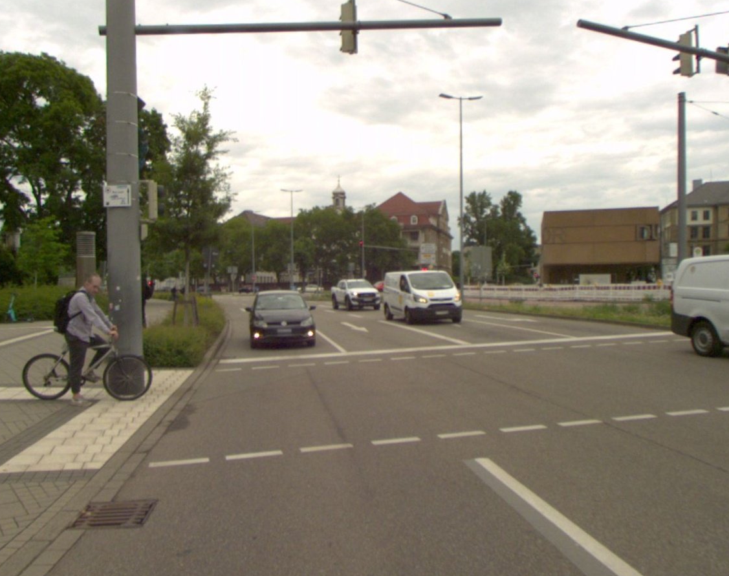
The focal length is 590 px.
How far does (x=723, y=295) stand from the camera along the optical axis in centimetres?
1083

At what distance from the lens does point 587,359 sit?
12.2m

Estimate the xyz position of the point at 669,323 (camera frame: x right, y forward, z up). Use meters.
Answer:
(6.02, 12.22, -0.73)

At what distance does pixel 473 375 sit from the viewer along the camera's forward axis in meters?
10.4

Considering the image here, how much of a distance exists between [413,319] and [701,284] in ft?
36.1

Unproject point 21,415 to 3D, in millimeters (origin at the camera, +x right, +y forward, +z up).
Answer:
(-4510, 7380, -1672)

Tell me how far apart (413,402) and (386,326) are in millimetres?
13416

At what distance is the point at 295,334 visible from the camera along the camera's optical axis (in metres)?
14.0

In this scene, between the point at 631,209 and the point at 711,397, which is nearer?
the point at 711,397

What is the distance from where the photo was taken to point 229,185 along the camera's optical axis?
1778 centimetres

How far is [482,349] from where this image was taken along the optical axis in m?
14.2

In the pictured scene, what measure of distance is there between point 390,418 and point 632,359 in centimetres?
684

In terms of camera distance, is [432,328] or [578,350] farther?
[432,328]

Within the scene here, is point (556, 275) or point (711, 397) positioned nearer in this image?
point (711, 397)

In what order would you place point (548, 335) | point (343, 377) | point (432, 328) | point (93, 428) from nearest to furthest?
point (93, 428) → point (343, 377) → point (548, 335) → point (432, 328)

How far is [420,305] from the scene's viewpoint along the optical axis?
69.1 ft

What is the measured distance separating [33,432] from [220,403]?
2.65 m

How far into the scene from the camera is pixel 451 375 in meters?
10.5

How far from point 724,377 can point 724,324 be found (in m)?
1.27

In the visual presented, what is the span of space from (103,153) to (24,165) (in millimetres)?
38289

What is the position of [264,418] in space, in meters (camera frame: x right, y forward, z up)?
(-1.33, 7.51, -1.70)

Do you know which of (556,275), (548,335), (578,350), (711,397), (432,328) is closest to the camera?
(711,397)

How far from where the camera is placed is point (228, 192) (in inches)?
633
